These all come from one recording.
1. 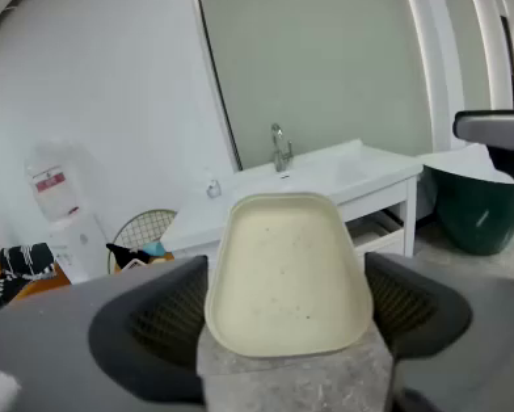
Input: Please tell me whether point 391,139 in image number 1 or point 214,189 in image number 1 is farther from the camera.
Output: point 391,139 in image number 1
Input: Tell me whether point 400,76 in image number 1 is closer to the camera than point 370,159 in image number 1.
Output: no
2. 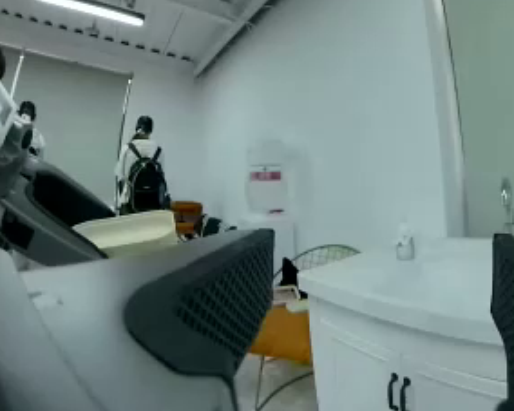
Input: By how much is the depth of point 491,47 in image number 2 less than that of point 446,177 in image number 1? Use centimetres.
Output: 22.2 cm
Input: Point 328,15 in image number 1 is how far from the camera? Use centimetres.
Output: ~80.0 cm
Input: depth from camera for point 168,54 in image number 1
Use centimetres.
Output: ~79.5 cm
